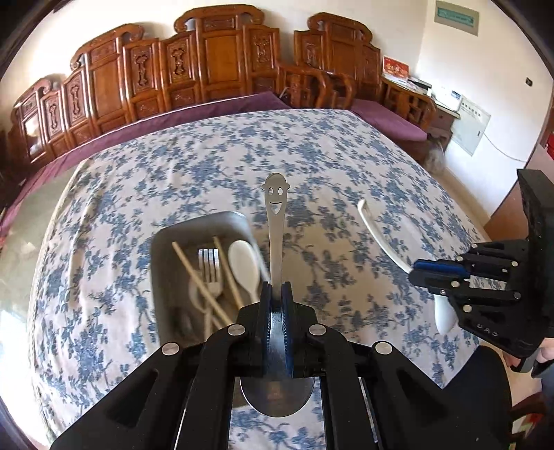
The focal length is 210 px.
Point 252,71 or point 220,160: which one is farther away from the camera?
point 252,71
In this photo, does point 184,289 lie less than 170 millimetres from the point the shot was taken from?
nope
Give the depth of point 186,313 relative to the camera. Give it in mm.
226
Farther one, point 434,142 or point 248,232?
point 434,142
Need depth of point 185,81 from the camera. Give it in mm.
889
Please estimate how far point 252,71 lies from point 184,289. Give it in mm.
1264
How far are point 185,81 and point 220,160 from each other in mm?
940
Determine the distance from point 186,313 to point 434,142. Give it in mm.
1918
